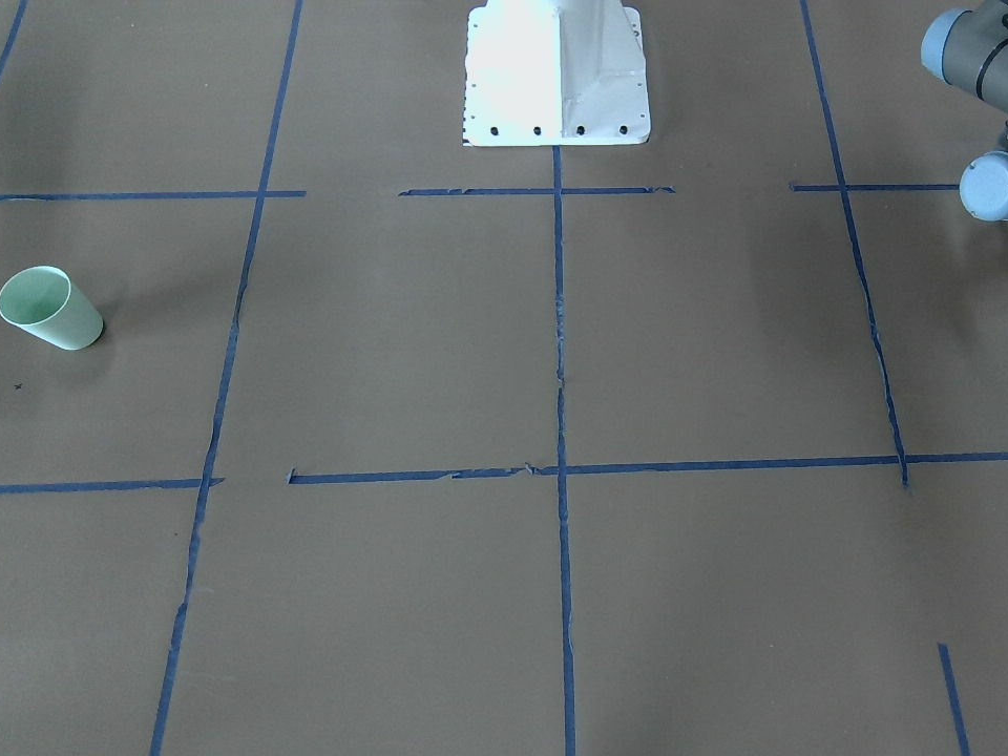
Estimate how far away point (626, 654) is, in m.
0.755
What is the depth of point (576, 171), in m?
1.013
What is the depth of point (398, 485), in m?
0.817
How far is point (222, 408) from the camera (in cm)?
84.7
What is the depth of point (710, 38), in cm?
113.2
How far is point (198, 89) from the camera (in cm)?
104.5
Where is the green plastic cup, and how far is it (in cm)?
(43, 300), 85.0 cm
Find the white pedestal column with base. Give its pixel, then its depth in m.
(538, 72), 1.000 m
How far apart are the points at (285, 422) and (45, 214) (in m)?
0.452
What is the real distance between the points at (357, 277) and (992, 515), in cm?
82.4
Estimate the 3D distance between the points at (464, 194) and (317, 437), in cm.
37.8
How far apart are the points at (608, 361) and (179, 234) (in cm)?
58.6
